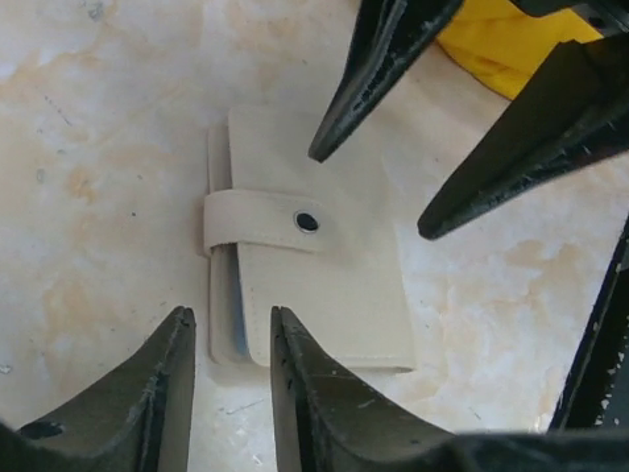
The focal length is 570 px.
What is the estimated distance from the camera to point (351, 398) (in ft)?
0.287

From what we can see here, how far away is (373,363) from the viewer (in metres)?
0.212

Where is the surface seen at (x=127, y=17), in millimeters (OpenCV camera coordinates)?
(-83, -97, 246)

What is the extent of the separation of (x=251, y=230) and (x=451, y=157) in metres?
0.141

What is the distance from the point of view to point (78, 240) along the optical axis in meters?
0.193

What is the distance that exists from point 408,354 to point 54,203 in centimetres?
14.2

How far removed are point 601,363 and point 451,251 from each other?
0.091 metres

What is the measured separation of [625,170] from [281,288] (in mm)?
265

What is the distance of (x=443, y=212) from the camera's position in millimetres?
194

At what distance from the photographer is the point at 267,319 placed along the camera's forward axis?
0.627 ft

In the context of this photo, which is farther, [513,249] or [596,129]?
[513,249]

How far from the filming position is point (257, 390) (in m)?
0.201

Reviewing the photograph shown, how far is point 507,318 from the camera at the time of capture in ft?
0.895

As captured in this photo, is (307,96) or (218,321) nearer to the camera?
(218,321)

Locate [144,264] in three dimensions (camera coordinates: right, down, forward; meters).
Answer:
(-0.062, 0.010, 0.201)

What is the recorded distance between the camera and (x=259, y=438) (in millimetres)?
195

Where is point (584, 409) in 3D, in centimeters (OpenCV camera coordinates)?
(11.9, 7.8, 27.1)

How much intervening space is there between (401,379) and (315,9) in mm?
194

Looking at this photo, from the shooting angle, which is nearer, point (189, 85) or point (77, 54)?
point (77, 54)

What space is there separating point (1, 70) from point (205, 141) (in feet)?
0.276

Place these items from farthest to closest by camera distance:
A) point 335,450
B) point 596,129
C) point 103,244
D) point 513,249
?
point 513,249 → point 103,244 → point 596,129 → point 335,450

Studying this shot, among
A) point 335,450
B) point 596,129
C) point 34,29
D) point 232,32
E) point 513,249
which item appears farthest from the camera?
point 513,249

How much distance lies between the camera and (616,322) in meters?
0.307
